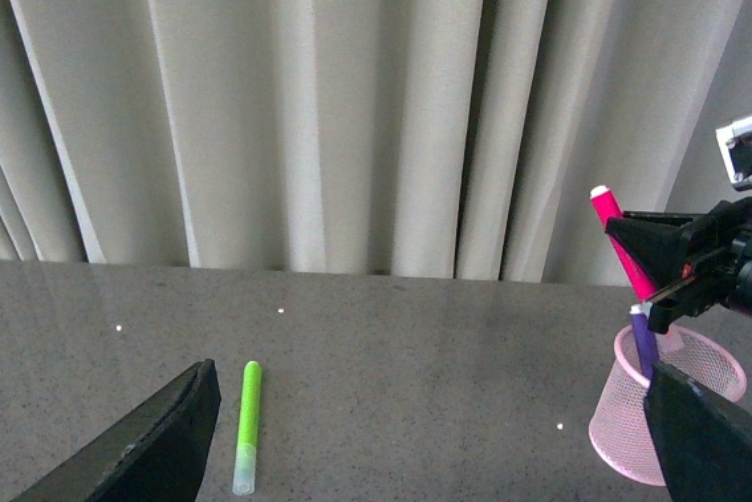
The green marker — how much sideways and how much up or down to line up? In centimeters, please. Number only. Use signs: + is right and down.
(-12.0, +25.6)

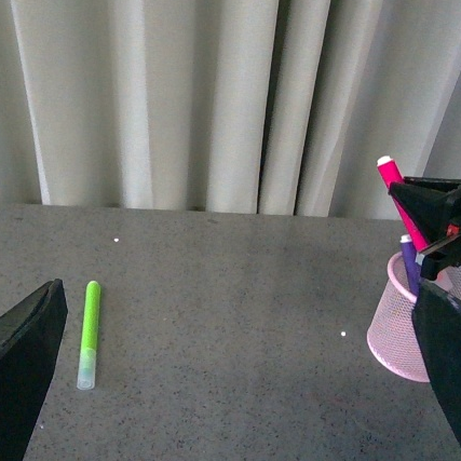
The green marker — how much sideways and how much up or down to line up? In centimeters, please. Number only. Use signs: + is right and down.
(-11.6, +25.8)

